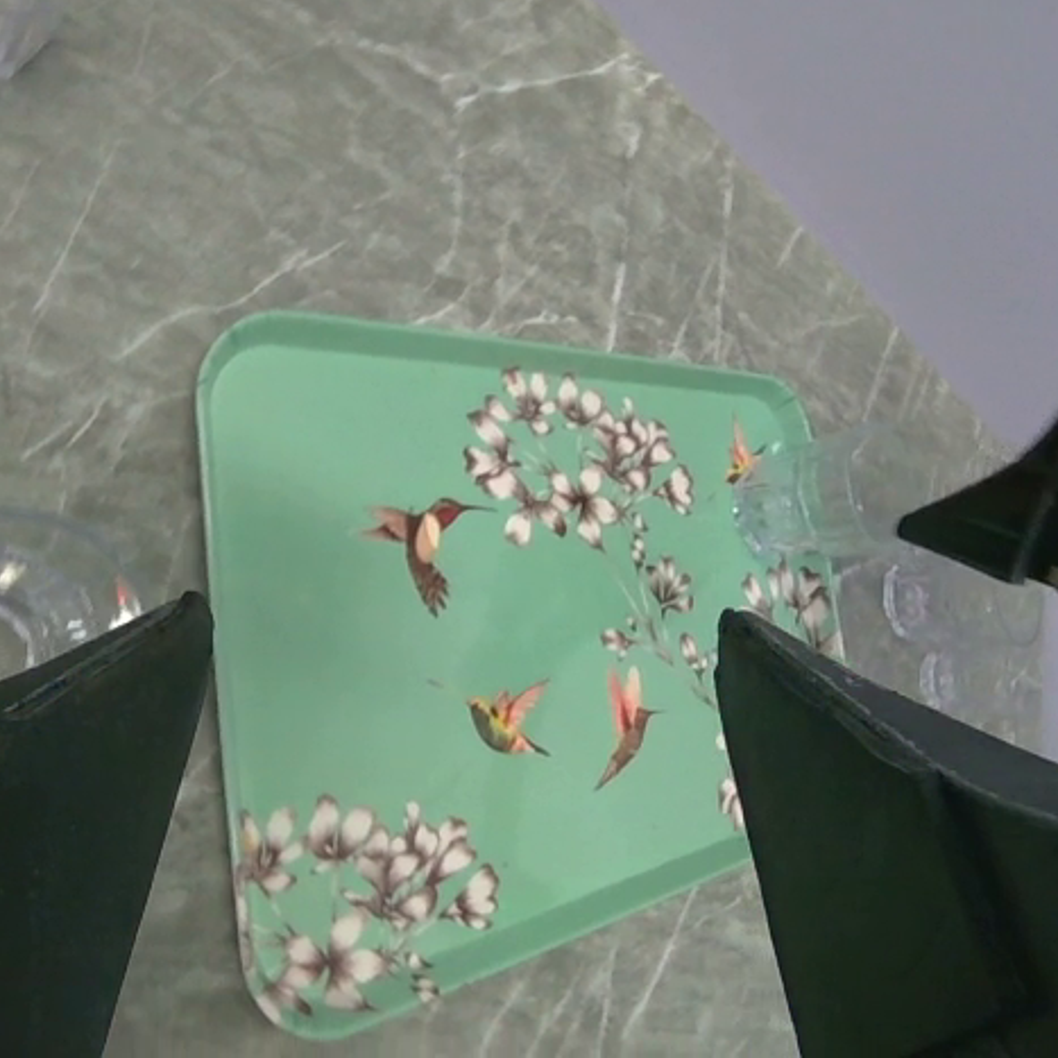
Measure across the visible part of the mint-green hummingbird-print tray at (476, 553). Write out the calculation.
True size: about 31.1 cm
Edge pixels: (506, 341), (547, 949)
Apparent size = sqrt((547 - 506)^2 + (949 - 341)^2) = 609 px
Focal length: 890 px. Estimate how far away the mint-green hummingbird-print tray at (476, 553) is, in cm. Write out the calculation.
Depth = focal length * true size / apparent size = 890 * 31.1 / 609 = 45.4 cm
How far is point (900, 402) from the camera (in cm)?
77.1
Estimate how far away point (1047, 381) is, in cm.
80.7
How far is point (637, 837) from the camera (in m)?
0.49
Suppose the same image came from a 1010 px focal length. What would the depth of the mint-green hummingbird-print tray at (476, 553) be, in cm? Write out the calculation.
Depth = focal length * true size / apparent size = 1010 * 31.1 / 609 = 51.6 cm
